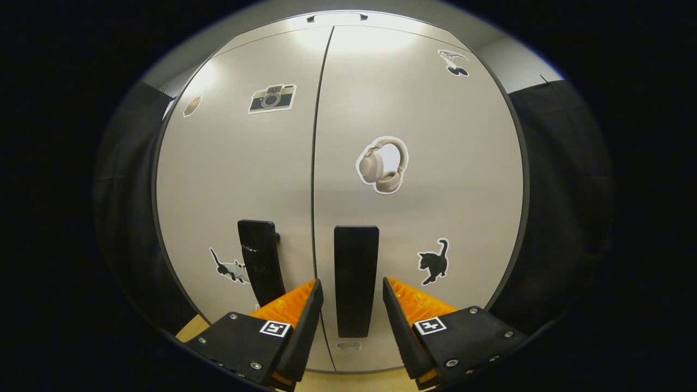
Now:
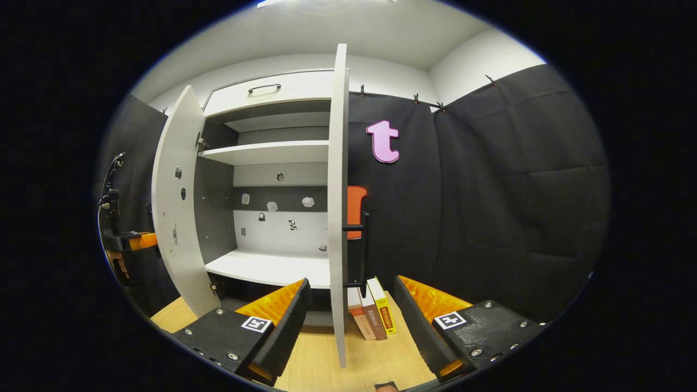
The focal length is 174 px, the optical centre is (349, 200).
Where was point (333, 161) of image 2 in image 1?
moved
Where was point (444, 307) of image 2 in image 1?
on the gripper
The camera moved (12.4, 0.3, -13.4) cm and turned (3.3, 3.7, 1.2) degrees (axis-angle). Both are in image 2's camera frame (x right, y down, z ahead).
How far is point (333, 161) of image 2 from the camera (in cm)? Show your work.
In image 1: it moved, so can't triangulate
Depth: about 9.2 cm
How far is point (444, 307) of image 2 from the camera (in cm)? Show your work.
In image 1: it moves with the camera, so can't triangulate
Depth: about 7.6 cm
